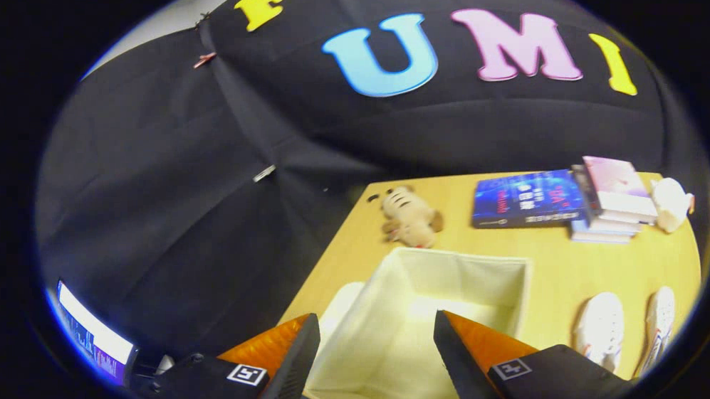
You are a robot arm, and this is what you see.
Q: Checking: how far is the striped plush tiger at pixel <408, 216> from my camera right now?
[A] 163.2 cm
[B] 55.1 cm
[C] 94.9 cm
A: B
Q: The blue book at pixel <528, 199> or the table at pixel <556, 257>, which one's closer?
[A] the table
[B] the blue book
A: A
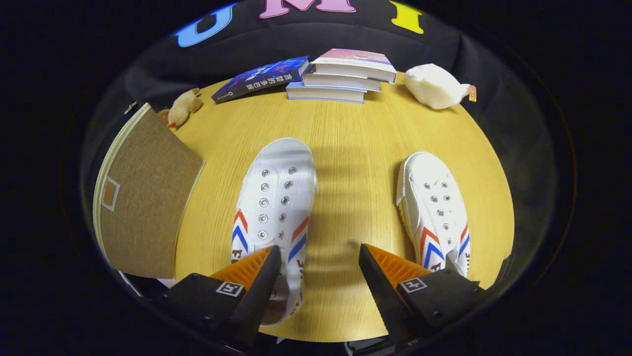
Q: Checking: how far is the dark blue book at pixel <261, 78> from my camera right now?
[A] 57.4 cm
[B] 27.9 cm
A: B
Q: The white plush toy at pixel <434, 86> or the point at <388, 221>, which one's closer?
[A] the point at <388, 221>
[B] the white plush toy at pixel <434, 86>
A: A
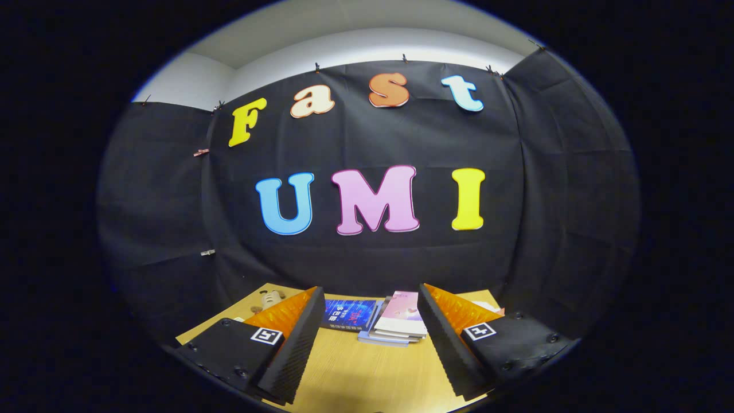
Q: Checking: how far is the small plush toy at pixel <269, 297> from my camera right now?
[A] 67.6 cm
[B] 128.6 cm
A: A
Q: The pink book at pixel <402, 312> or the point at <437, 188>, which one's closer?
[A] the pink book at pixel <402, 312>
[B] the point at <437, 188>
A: A
